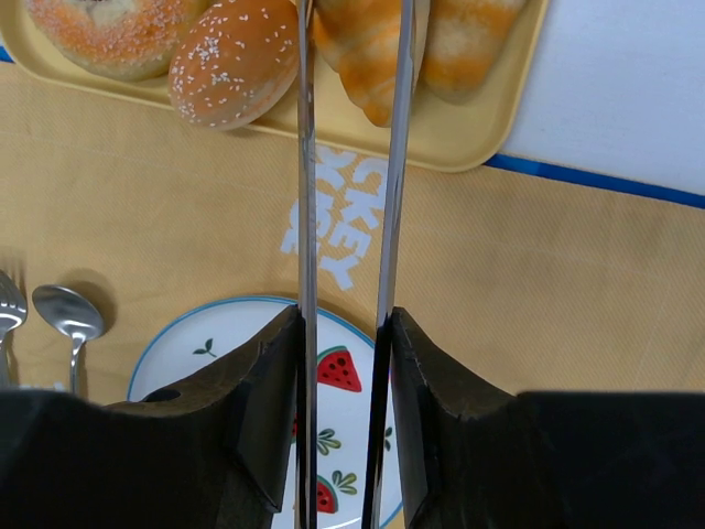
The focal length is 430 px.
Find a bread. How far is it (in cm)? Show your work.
Pixel: (236, 61)
Opposite edges: (172, 65), (297, 65)
Size in the image = 297 - 172 = 125 px
Real size ≈ 6.2 cm
Distance from the camera = focal length * real size / size in the image = 430 * 6.2 / 125 = 21.3 cm
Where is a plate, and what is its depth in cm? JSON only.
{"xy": [204, 335], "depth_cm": 29.2}
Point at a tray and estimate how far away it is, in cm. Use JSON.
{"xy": [454, 138], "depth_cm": 25.4}
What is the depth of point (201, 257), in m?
0.286
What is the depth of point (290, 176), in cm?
26.8
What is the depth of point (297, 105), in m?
0.249
